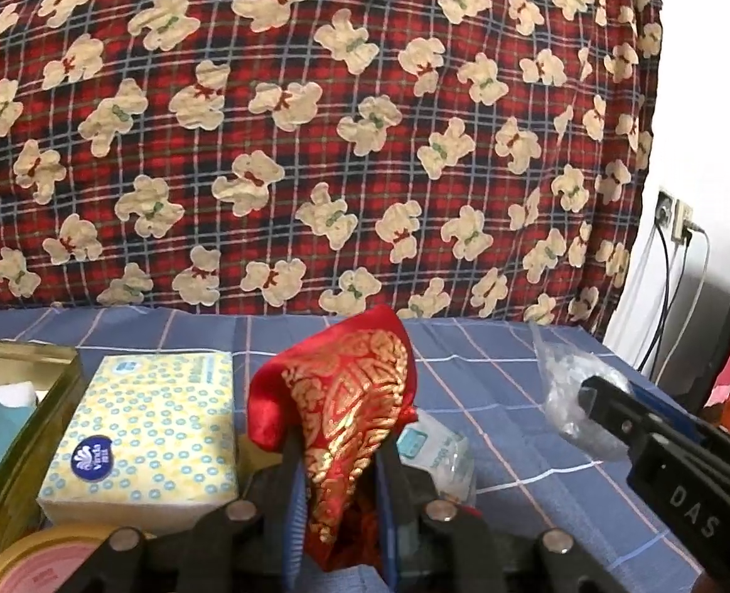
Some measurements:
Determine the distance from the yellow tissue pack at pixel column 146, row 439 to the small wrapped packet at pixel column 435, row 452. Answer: 153 millimeters
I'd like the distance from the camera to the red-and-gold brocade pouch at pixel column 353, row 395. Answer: 102 millimeters
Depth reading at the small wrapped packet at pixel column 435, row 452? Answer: 203 millimeters
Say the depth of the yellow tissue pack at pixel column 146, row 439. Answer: 144 millimeters
